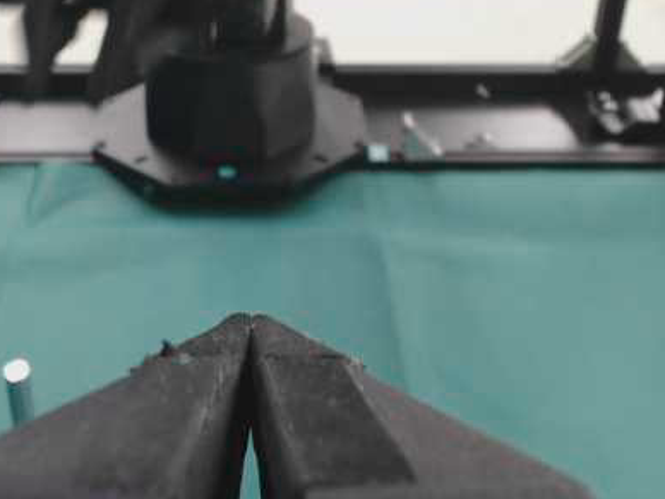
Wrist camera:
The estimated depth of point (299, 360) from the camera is 101 mm.
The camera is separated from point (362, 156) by 729 mm.
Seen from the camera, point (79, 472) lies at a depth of 66 mm.
